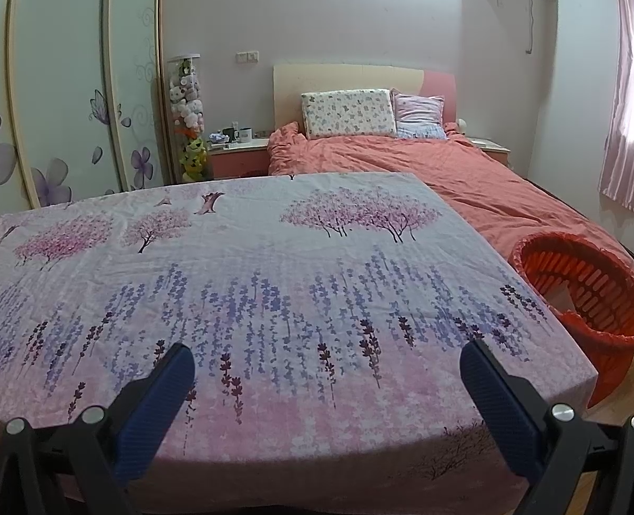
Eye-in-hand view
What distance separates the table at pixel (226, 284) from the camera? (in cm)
Roughly 35 cm from the viewpoint.
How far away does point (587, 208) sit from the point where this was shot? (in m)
It's 2.10 m away.
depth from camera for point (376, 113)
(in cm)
It's about 214 cm away.
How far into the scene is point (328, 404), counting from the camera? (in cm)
That's 23 cm.
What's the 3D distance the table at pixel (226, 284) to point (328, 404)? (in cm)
Around 19 cm, point to point.
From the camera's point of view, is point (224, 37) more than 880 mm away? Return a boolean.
True
